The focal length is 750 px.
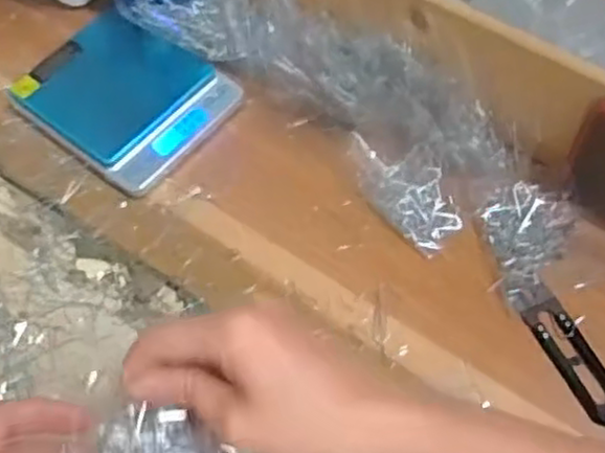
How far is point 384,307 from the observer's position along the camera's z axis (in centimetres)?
43.7

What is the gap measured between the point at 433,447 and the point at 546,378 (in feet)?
0.396

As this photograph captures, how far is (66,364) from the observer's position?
1.423 ft

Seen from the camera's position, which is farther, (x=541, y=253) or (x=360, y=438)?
(x=541, y=253)

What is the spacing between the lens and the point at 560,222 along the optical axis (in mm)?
455

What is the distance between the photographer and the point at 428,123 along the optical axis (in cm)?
47.6

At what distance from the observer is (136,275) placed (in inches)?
18.13

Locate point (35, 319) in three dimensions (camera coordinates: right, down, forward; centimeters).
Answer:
(-15.6, 5.6, 45.0)

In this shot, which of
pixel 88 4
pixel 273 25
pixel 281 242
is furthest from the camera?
pixel 88 4

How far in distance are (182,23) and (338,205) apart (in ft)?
0.549

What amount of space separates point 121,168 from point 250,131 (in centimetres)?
8.7

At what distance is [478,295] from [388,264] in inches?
2.25

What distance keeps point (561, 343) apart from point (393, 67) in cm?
19.6

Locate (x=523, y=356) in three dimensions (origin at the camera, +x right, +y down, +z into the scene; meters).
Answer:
(0.125, 0.073, 0.409)

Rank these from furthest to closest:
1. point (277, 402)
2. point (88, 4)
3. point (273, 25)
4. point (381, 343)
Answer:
point (88, 4), point (273, 25), point (381, 343), point (277, 402)

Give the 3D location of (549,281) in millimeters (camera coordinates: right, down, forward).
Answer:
(146, 33, 432)

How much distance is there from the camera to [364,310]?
0.437 metres

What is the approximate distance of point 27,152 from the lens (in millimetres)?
512

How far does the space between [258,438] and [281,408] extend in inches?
0.60

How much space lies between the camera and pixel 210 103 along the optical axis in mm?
514

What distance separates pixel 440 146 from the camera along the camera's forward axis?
1.527 feet

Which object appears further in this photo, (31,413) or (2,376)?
(2,376)

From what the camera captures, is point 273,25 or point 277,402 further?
point 273,25
